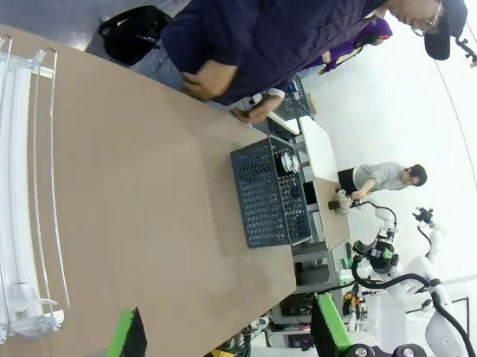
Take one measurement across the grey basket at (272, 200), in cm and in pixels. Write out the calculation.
Physical span ≈ 27.8 cm
Edge pixels: (261, 141), (280, 245)
Span in pixels = sqrt((280 - 261)^2 + (245 - 141)^2) = 106 px
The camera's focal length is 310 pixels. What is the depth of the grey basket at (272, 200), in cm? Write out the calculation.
Depth = focal length * physical span / span in pixels = 310 * 27.8 / 106 = 81.3 cm
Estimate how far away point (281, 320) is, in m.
2.824
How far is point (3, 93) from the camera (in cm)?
31.9
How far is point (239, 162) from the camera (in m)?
0.850
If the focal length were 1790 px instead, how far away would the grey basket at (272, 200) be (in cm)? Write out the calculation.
Depth = focal length * physical span / span in pixels = 1790 * 27.8 / 106 = 469.5 cm
